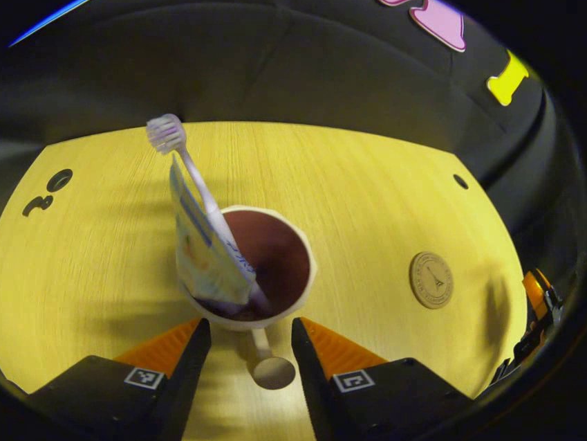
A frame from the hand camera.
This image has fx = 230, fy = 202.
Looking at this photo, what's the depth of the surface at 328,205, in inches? The estimated depth of the surface at 328,205 from the camera is 11.0 in.
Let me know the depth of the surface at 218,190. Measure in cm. The range from the camera to the surface at 218,190 is 25.4 cm.
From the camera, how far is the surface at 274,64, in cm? From the viewpoint of this photo, the surface at 274,64 is 23.3 cm away.
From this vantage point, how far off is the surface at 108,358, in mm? The surface at 108,358 lies at roughly 108 mm from the camera.
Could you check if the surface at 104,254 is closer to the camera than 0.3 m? Yes.
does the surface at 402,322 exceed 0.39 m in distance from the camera No.
